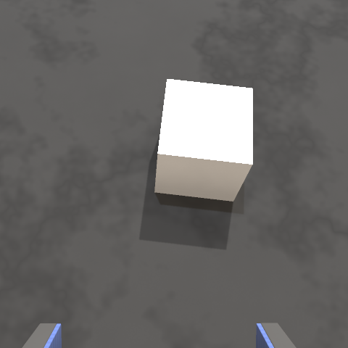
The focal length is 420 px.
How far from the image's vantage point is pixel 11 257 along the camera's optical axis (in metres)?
0.24

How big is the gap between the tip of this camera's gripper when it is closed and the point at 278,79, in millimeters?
229

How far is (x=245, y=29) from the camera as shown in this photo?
1.096 ft

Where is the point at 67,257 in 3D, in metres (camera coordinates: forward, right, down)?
(0.242, -0.062, 0.049)

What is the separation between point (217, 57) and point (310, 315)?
19.2 cm

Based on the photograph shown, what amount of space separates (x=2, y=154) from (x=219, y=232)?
0.489 feet

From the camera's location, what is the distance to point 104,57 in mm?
311

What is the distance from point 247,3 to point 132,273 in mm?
240

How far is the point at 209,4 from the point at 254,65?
0.229ft

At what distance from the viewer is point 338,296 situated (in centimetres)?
24.5

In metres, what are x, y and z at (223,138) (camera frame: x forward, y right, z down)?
(0.227, 0.027, -0.019)

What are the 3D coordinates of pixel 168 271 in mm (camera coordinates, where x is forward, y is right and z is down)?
(243, -3, 57)

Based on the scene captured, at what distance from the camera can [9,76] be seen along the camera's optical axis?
0.30 metres

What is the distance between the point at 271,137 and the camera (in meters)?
0.29

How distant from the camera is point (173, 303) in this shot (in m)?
0.23

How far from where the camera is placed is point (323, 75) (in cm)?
31.8

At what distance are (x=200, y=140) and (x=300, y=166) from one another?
0.09 meters

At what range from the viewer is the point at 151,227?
25.5cm

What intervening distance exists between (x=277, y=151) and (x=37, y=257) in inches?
6.65
